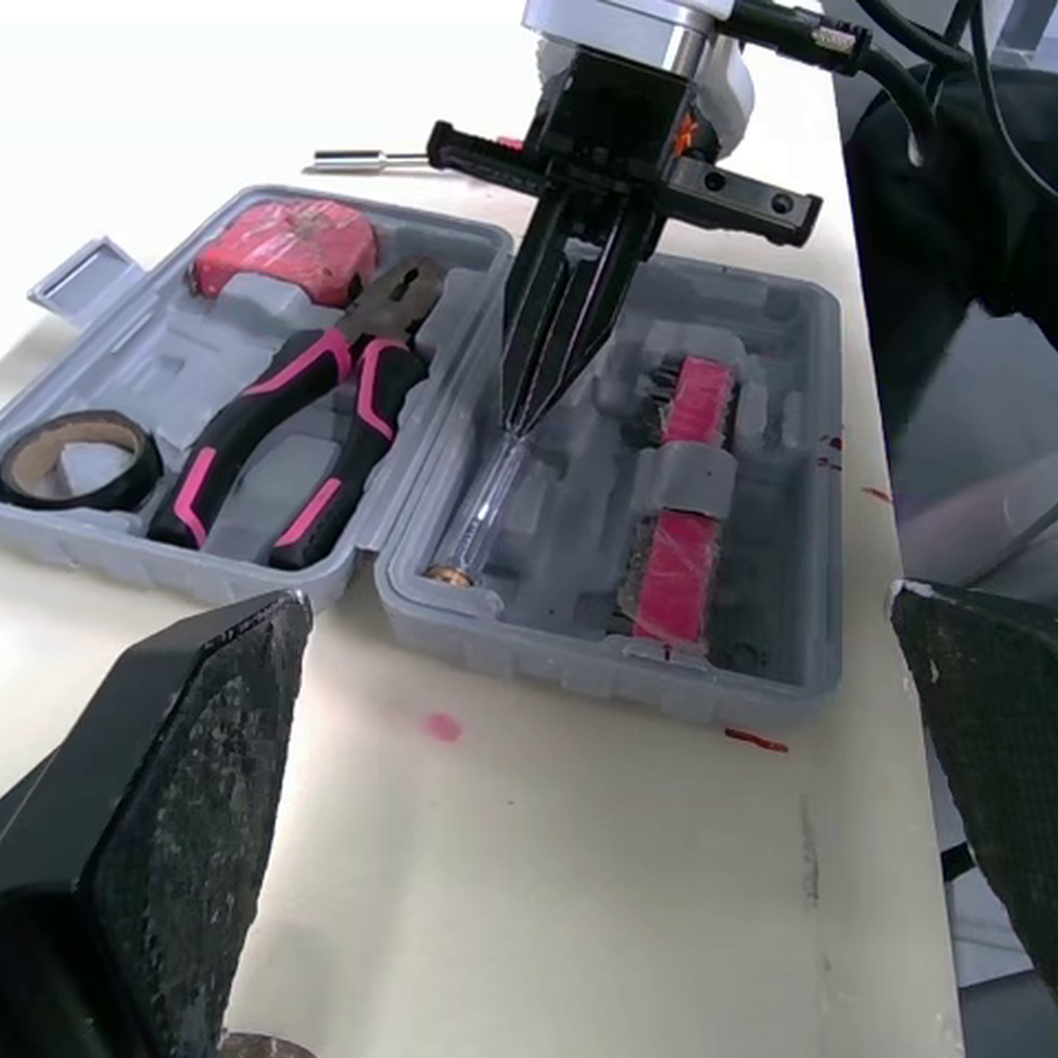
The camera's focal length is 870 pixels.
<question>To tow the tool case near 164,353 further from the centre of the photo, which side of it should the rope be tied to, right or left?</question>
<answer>left</answer>
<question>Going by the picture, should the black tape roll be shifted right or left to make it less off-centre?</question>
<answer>right</answer>
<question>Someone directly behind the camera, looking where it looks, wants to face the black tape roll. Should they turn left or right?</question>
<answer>left</answer>
